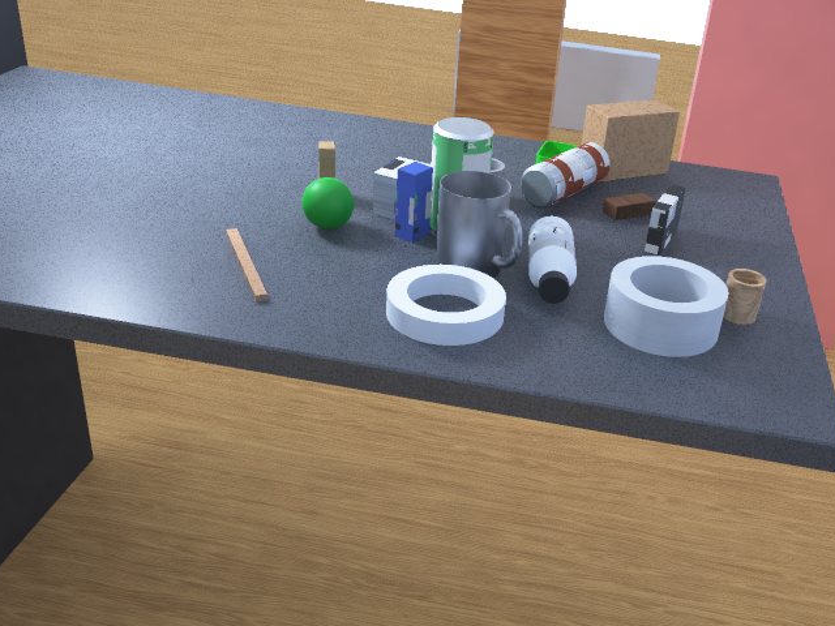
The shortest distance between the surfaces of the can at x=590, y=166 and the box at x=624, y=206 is 4 cm.
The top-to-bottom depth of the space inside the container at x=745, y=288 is 4 cm.
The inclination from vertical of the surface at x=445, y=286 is 0 deg.
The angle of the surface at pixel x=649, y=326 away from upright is 0 deg.
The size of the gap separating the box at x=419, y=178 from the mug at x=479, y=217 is 4 cm.
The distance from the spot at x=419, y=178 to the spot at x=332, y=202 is 10 cm.
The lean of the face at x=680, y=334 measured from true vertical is 0 deg.
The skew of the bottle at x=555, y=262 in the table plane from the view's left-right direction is 84 deg.
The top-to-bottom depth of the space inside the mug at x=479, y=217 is 9 cm.
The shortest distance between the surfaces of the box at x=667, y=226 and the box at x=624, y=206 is 3 cm.
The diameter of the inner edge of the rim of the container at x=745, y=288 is 3 cm.
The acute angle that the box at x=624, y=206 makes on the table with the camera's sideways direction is 25 deg.
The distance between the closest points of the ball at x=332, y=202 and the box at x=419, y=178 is 5 cm.
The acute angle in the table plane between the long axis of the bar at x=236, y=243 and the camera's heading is 22 deg.
